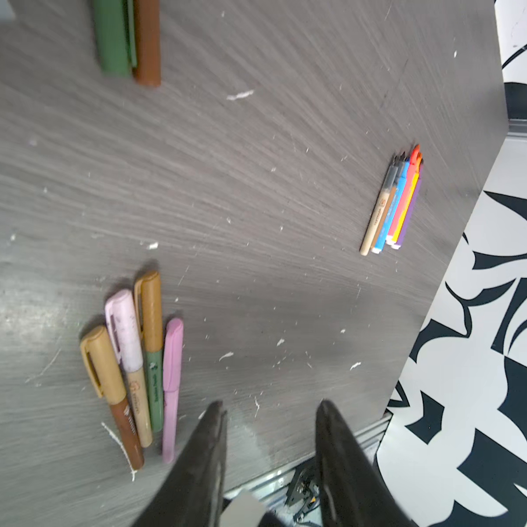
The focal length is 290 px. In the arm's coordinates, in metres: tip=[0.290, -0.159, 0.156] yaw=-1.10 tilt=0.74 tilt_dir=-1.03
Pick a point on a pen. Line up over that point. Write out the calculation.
Pen: pixel (96, 348)
Spot straight below the gripper: (119, 266)
Gap right in the picture ~ -0.025 m
Gap up in the picture ~ -0.043 m
Picture right, in the arm's axes = (cos(yaw), sin(yaw)) = (cos(-1.10), sin(-1.10)) = (0.454, -0.891)
Picture up, in the arm's axes = (-sin(yaw), cos(yaw)) = (0.891, 0.454)
Move = gap right * picture right + gap up * picture up = -0.025 * (0.454, -0.891) + (-0.043) * (0.891, 0.454) = (-0.050, 0.003) m
Target = tip + move = (0.290, -0.159) + (-0.050, 0.003) = (0.240, -0.156) m
Distance to move = sqrt((-0.050)**2 + 0.003**2) = 0.050 m
Lined up already (within 0.02 m)? 0.050 >= 0.02, so no
